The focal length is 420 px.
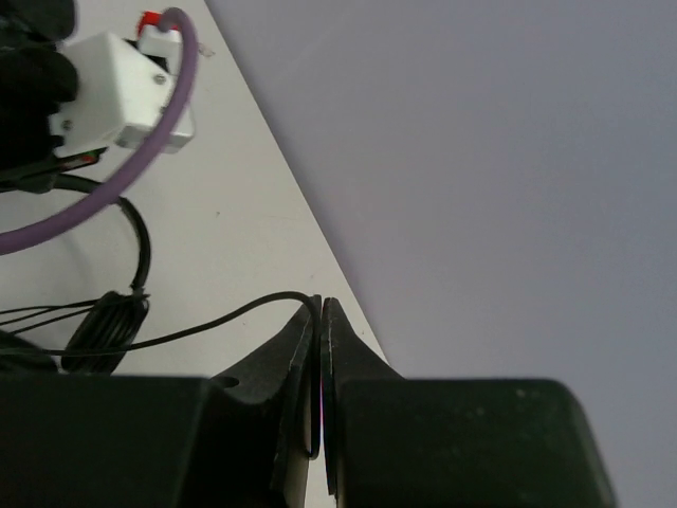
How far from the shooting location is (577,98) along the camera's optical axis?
435 millimetres

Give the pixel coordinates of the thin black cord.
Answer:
[207, 326]

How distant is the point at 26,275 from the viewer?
1.278 feet

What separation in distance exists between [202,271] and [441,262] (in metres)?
0.33

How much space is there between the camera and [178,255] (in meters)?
0.50

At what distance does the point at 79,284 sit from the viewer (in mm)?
419

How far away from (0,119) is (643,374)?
0.65 metres

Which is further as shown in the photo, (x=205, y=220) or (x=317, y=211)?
(x=317, y=211)

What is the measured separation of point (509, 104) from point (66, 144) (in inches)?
17.36

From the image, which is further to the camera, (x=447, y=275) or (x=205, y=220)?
(x=447, y=275)

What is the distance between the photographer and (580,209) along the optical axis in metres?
0.47

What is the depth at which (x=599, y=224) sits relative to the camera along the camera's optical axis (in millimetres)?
466

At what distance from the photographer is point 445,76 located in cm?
50.2

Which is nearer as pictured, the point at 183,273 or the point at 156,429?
the point at 156,429

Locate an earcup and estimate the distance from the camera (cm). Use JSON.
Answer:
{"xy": [101, 330], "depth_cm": 31.6}

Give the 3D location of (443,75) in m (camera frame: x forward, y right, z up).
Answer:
(0.504, 0.128, 0.226)

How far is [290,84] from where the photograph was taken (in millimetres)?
638

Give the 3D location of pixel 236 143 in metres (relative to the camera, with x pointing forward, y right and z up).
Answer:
(0.618, -0.153, 0.175)

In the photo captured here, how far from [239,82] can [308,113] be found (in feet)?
0.42
